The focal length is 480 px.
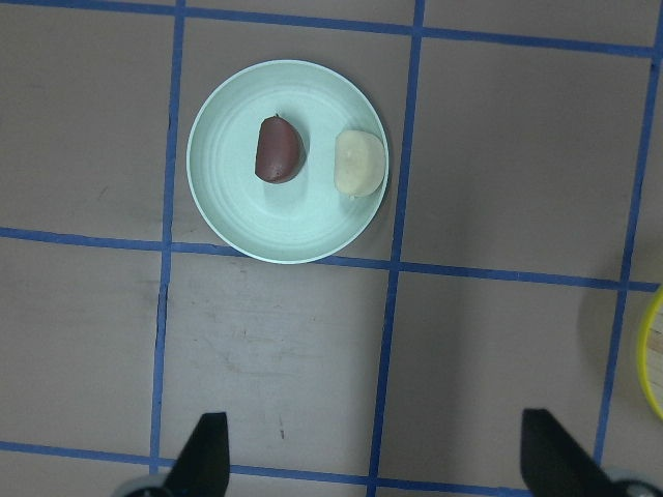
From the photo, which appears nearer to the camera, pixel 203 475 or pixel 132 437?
pixel 203 475

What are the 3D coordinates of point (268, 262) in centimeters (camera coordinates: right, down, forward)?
(-7.1, 1.6, 50.7)

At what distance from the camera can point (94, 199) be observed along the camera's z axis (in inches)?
19.80

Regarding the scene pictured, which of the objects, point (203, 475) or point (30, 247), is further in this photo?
point (30, 247)

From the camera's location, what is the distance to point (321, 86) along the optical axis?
18.88 inches

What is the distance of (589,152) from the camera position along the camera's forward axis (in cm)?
49.4

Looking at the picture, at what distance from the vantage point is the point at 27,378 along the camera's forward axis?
521mm

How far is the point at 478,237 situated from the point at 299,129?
0.711ft

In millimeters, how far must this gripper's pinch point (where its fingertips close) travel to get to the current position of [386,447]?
399

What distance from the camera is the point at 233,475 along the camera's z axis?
52.7 centimetres

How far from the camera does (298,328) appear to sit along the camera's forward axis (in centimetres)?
51.2

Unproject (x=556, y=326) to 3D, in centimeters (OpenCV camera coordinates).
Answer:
(23.5, 8.4, 50.9)

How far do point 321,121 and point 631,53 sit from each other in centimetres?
32.3

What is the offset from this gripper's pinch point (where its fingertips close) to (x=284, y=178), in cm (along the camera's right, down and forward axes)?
(-6.2, -12.6, 30.4)

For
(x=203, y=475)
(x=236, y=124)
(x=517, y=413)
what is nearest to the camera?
(x=203, y=475)

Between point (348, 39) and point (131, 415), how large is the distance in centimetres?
46.2

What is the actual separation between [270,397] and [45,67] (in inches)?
16.44

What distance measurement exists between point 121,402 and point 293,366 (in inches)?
7.58

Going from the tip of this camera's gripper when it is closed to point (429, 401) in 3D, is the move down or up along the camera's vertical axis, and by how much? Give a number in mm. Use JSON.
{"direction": "down", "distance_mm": 108}

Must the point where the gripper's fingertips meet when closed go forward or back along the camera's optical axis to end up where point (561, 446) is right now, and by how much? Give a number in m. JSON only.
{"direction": "back", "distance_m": 0.038}

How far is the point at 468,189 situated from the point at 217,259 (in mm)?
274

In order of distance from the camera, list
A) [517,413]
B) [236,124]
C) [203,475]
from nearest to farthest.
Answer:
1. [203,475]
2. [236,124]
3. [517,413]

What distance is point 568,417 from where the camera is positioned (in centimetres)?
51.8

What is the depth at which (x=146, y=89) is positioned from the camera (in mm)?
493

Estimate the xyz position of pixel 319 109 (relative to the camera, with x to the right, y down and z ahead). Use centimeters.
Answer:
(-1.7, -14.2, 49.0)

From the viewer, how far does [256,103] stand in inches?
19.01
